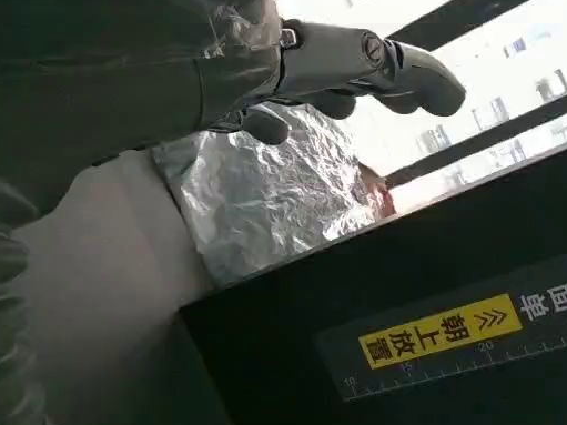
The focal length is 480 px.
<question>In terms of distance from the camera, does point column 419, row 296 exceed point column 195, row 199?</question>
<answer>no</answer>
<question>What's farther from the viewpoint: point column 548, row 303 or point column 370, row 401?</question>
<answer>point column 370, row 401</answer>
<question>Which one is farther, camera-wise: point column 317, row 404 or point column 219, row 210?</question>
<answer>point column 219, row 210</answer>
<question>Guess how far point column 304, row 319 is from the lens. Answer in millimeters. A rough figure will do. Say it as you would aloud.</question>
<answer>three hundred four millimetres</answer>
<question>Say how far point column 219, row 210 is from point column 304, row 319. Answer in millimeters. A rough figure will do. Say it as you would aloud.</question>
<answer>one hundred forty-seven millimetres</answer>
